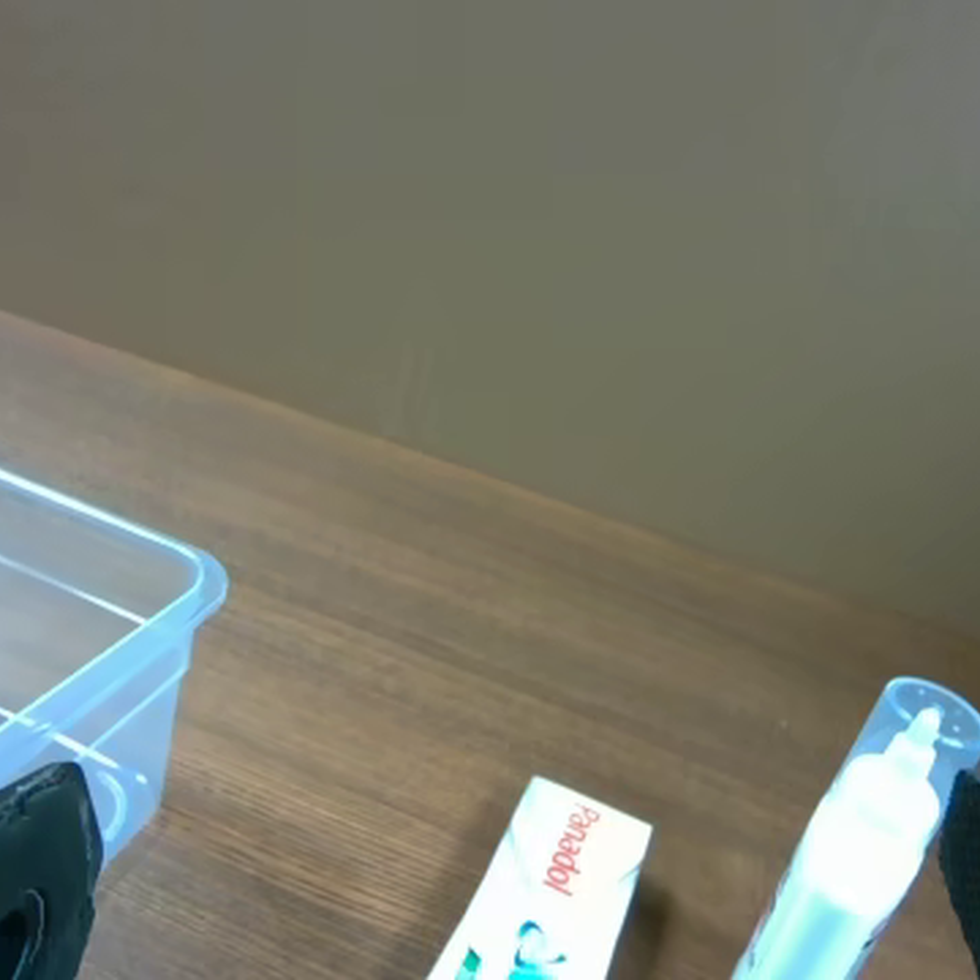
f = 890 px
How far past the fingertips, in the pointing direction, is the Panadol box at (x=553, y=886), in meters? A rough figure will do. Answer: 0.14
What move in the plane at right angles to the fingers makes the tool tip face the Panadol box head-on, in meters? A rough figure will do. Positive means left and down. Answer: +0.00, +0.18
